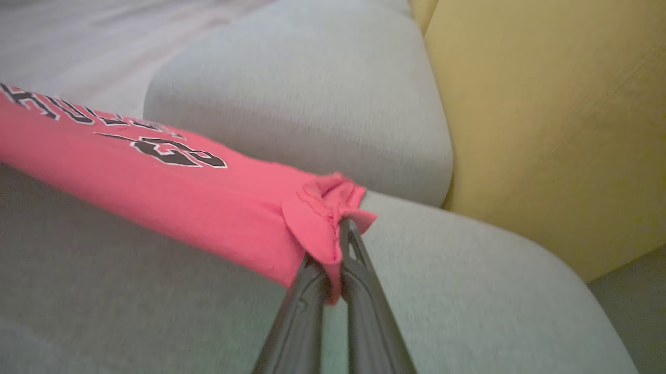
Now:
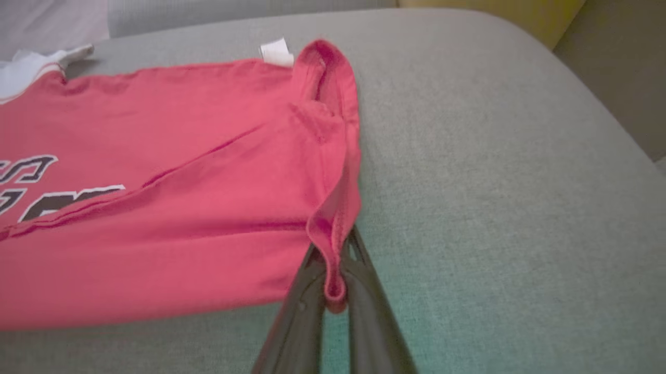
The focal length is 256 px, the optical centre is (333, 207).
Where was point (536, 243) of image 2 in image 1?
out of view
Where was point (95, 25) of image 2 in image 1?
[161, 51]
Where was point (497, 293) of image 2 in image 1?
out of view
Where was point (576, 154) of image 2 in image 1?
out of view
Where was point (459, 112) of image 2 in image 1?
out of view
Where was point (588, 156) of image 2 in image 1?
out of view
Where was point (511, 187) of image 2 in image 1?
out of view
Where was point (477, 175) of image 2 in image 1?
out of view
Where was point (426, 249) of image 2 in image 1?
out of view
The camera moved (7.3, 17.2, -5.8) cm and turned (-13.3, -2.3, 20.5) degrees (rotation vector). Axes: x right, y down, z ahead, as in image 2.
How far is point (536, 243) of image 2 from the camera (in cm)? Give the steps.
Match in image 1: out of view, so can't triangulate
Depth by eye ≈ 15.7 cm
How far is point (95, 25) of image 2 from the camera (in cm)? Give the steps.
Match in image 1: (161, 51)
Lens distortion: too large to triangulate
Depth by eye ≈ 109.0 cm
